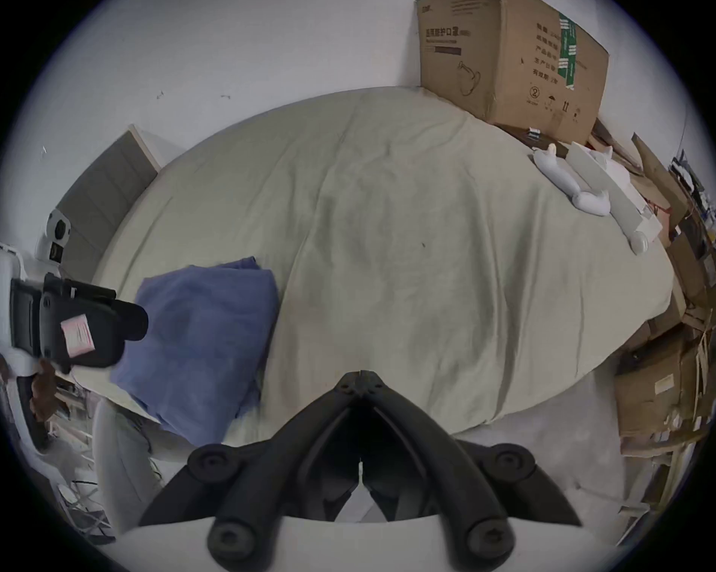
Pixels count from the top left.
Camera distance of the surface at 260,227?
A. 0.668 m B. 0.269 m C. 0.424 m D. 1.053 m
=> B.
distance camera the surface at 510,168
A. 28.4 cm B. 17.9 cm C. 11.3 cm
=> A.
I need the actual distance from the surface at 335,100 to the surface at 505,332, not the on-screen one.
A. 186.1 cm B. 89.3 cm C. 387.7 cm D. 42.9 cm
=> B.
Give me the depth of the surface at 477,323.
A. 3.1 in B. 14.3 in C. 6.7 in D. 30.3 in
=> C.
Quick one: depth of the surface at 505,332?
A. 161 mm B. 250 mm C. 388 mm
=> A.
